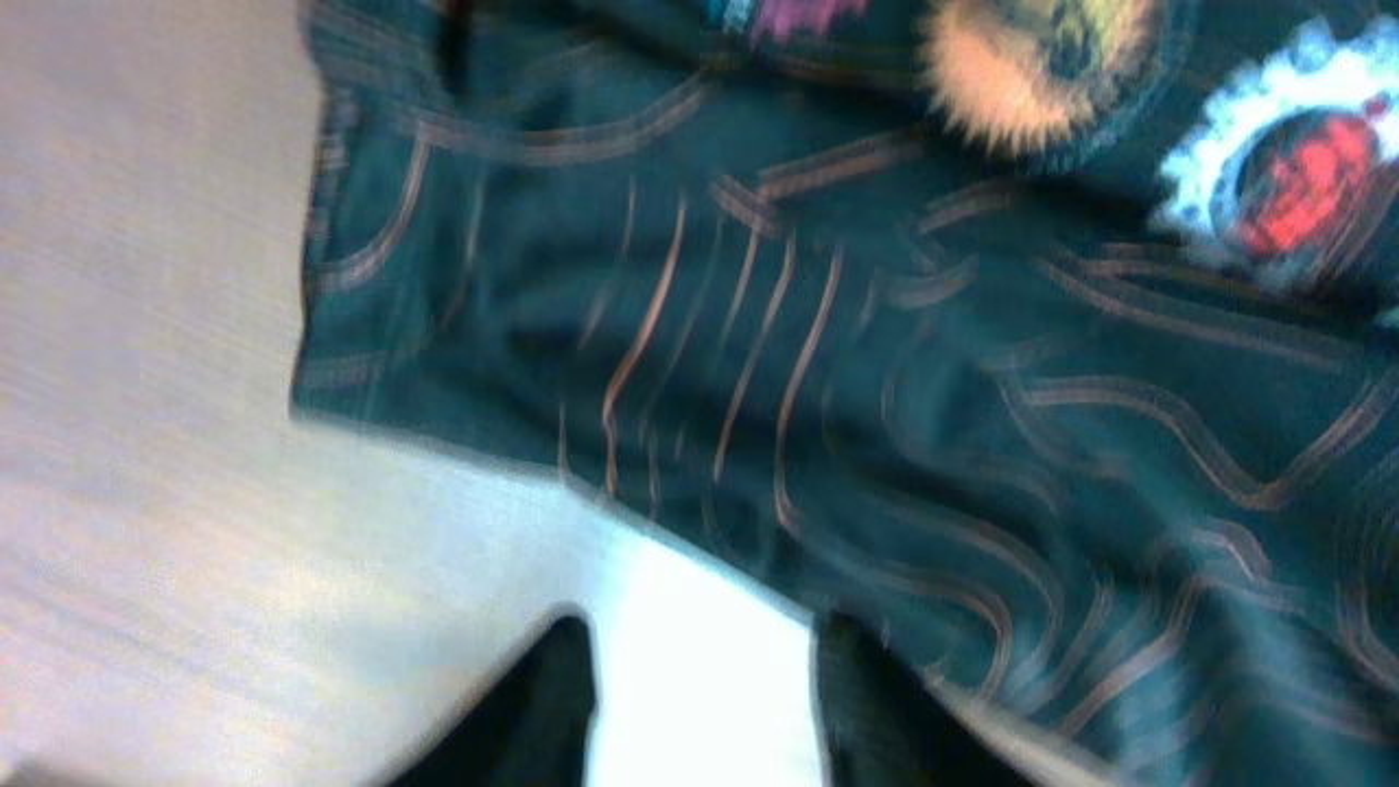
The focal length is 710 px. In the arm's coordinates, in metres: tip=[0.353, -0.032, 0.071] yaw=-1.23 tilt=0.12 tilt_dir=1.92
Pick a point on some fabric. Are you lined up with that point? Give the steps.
Fabric: pixel (901, 276)
Spot straight below the gripper: (744, 385)
Gap right in the image ≈ 0.033 m
Gap up in the image ≈ 0.028 m
Image right, in the arm's axes = (cos(yaw), sin(yaw)) = (cos(-1.23), sin(-1.23)) = (0.334, -0.942)
Image up, in the arm's axes = (-sin(yaw), cos(yaw)) = (0.942, 0.334)
Move = gap right × image right + gap up × image up = 0.033 × (0.334, -0.942) + 0.028 × (0.942, 0.334) = (0.037, -0.022) m
New position = tip + move = (0.353, -0.032) + (0.037, -0.022) = (0.390, -0.054) m
Distance to move = √(0.037² + (-0.022)²) = 0.043 m
Lined up (within 0.02 m)? 0.043 ≥ 0.02, so no
